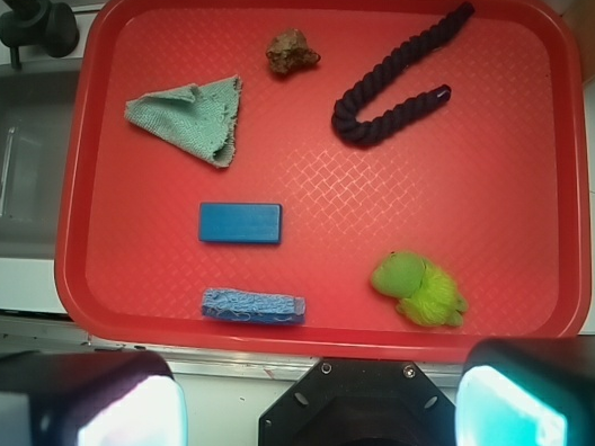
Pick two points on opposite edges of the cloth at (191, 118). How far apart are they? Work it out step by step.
True size ≈ 9.0 cm
Endpoints: (125, 111), (235, 123)
Apparent size = √((235 − 125)² + (123 − 111)²) = 111 px
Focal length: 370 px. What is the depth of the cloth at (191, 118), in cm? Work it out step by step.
Distance = focal length × true size ÷ apparent size = 370 × 9.0 ÷ 111 = 30.0 cm
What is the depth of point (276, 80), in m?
0.304
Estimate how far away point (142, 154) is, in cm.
30.1
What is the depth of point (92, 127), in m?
0.300
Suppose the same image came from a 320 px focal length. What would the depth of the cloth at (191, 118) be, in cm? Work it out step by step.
Distance = focal length × true size ÷ apparent size = 320 × 9.0 ÷ 111 = 25.9 cm
